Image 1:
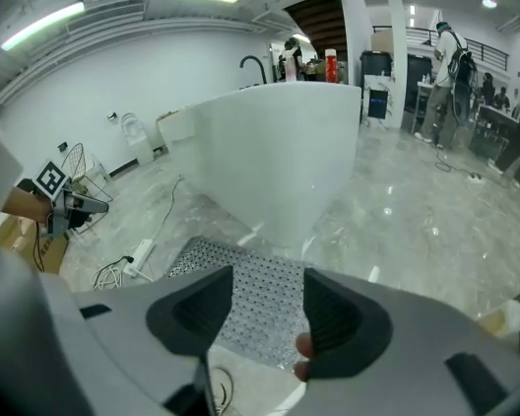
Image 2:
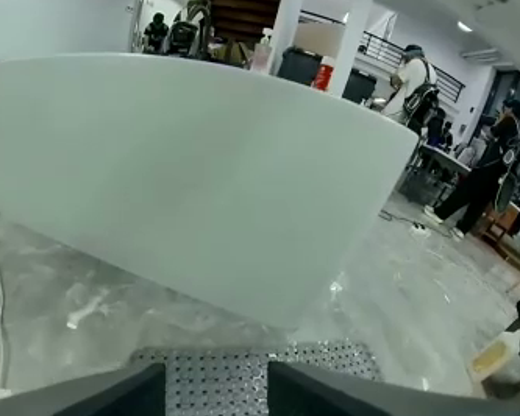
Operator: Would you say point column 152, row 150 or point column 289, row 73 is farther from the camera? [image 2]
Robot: Point column 289, row 73.
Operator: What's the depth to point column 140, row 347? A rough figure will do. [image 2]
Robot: 423 millimetres.
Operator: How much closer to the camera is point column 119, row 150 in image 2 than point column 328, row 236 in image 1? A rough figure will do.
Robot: 150 millimetres.
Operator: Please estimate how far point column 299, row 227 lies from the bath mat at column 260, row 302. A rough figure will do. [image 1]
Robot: 300 millimetres.
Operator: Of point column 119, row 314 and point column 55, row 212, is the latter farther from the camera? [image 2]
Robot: Yes.
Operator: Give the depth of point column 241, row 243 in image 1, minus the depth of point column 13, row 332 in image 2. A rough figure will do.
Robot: 360 millimetres.
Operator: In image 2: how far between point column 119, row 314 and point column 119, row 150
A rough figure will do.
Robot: 399 millimetres.
